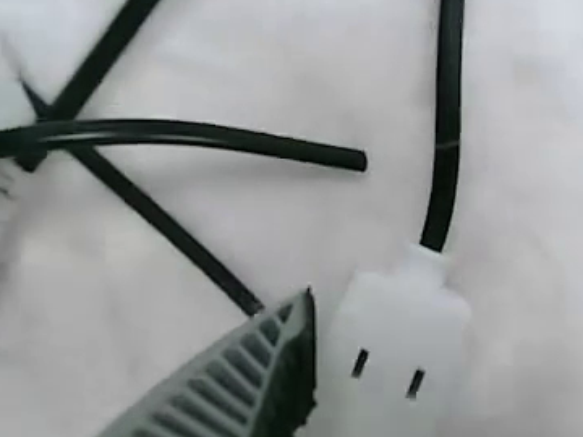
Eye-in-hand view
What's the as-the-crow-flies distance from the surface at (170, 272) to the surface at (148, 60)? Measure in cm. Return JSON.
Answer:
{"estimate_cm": 5.1}
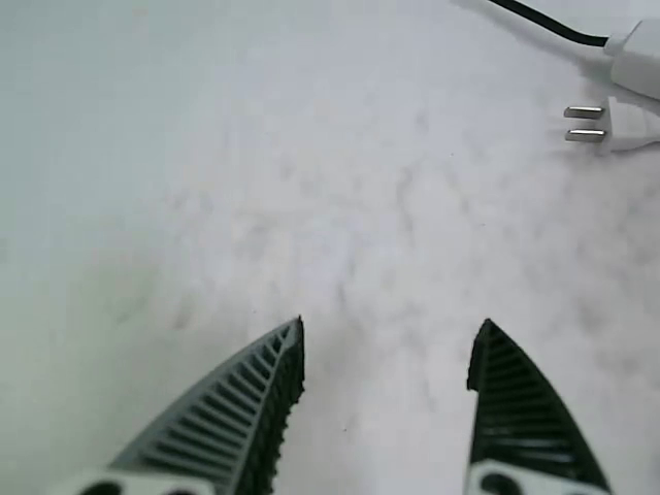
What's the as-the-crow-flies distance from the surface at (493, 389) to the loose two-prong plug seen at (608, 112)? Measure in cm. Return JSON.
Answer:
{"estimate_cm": 16.5}
